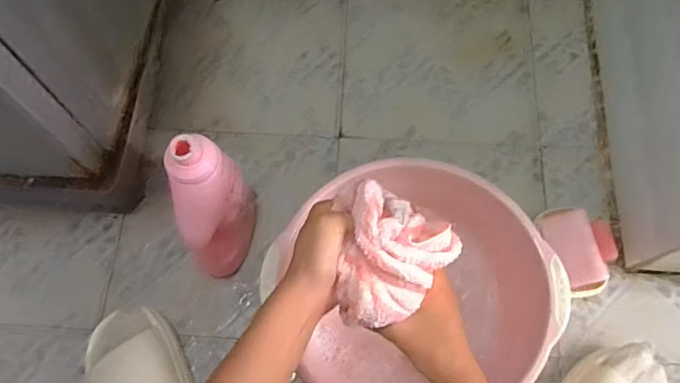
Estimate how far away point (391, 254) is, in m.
0.39
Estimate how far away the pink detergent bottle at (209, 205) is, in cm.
62.9
